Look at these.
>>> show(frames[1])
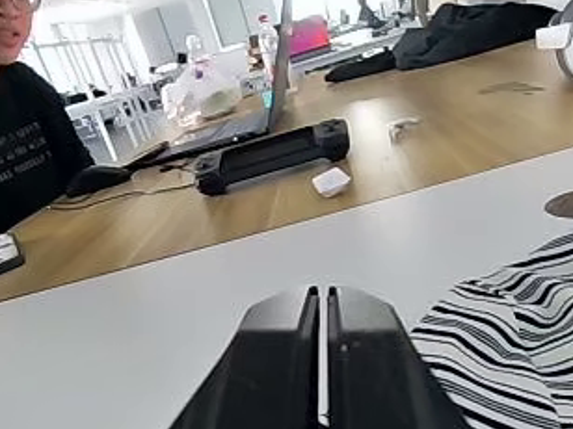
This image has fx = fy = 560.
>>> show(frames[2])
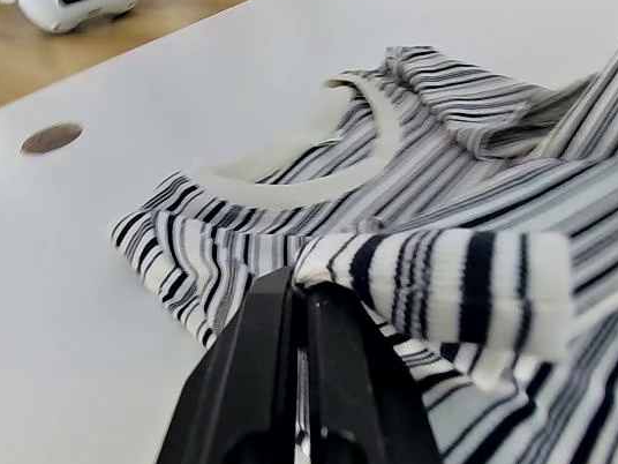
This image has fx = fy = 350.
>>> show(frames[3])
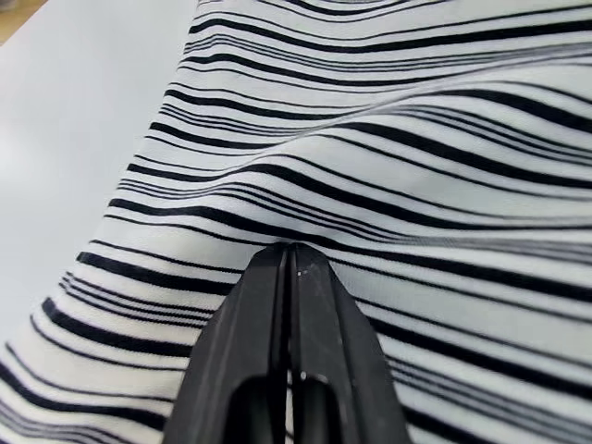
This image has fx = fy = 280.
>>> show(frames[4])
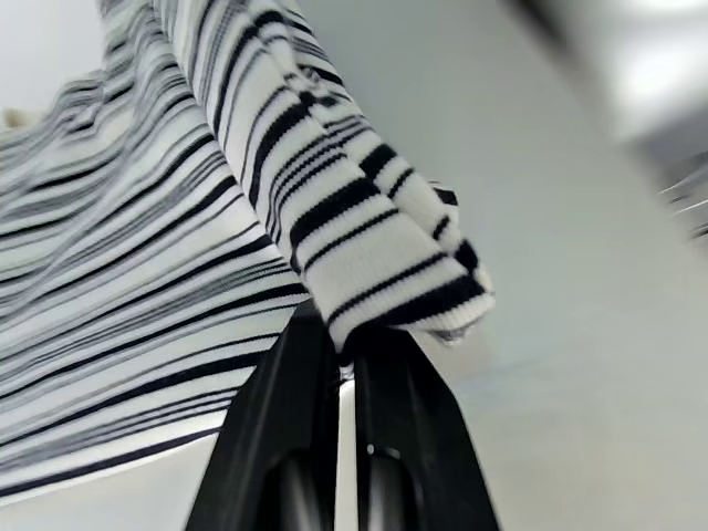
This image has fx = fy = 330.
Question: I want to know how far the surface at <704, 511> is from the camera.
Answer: 10.7 centimeters

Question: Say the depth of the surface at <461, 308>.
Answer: 6.2 centimeters

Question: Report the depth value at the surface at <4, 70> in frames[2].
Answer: 45.5 centimeters

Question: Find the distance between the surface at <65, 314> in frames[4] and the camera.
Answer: 13.7 centimeters

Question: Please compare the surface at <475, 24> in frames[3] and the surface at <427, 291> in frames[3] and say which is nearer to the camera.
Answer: The surface at <427, 291> in frames[3]

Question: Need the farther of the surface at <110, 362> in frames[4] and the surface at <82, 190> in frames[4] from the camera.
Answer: The surface at <82, 190> in frames[4]

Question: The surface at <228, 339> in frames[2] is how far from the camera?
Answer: 6.2 centimeters

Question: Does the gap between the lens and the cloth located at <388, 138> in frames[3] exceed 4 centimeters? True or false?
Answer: True

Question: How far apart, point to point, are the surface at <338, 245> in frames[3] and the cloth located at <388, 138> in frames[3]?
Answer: 3.7 centimeters

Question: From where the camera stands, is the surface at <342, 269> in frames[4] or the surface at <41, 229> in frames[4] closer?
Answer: The surface at <342, 269> in frames[4]

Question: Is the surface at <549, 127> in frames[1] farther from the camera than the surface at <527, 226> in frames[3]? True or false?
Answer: True

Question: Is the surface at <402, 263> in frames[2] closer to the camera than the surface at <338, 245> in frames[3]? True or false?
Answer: True

